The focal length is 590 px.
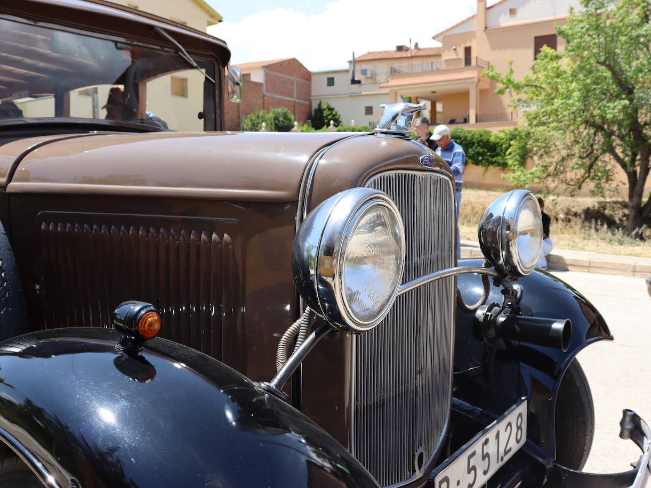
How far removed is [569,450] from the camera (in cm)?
235

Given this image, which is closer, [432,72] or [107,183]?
[107,183]

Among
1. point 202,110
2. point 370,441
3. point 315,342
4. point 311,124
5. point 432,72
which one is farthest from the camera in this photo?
point 311,124

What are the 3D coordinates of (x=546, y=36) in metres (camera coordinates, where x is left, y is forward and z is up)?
(-10.70, 28.69, 10.06)

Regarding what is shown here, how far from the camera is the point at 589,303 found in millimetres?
2471

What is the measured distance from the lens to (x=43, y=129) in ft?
7.78

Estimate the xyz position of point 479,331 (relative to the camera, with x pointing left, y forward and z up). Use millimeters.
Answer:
(-606, 2329, -345)

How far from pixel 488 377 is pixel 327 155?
1204mm

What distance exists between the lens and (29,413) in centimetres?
119

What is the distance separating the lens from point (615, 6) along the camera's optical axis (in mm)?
12619

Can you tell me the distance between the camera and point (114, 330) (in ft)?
4.81

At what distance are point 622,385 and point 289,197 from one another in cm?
309

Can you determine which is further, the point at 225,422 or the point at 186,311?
the point at 186,311

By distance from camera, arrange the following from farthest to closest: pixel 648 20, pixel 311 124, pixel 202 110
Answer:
pixel 311 124, pixel 648 20, pixel 202 110

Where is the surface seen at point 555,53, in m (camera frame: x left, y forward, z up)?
(-5.40, 13.91, 4.49)

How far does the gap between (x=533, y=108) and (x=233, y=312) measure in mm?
14448

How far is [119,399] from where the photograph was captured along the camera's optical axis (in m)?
1.17

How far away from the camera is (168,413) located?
1.16 meters

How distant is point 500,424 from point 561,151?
42.5 ft

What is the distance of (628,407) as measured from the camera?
336cm

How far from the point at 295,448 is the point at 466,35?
3472 cm

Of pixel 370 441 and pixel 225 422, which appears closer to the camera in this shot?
pixel 225 422

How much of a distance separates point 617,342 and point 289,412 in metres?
4.09
